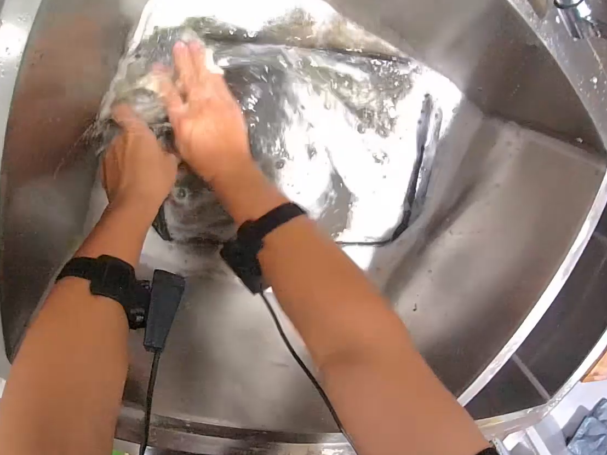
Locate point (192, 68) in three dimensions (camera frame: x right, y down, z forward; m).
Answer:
(-0.125, -0.187, 0.346)

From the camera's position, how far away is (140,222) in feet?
0.933

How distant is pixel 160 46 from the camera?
0.316m

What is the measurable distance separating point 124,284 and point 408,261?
1.550 feet

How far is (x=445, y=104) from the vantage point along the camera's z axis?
0.452 meters

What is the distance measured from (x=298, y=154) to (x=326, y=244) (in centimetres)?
18.3

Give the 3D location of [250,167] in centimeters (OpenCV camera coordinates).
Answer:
(-6.3, -7.2, 39.9)

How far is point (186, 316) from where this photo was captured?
1.518 ft

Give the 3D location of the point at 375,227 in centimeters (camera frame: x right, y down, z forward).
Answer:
(11.5, -0.1, 53.1)

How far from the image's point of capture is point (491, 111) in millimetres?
469

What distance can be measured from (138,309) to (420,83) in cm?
45.3

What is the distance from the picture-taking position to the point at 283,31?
1.194 ft

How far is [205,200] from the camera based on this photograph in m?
0.454

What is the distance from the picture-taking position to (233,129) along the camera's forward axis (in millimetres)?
380

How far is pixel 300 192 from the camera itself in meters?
0.473
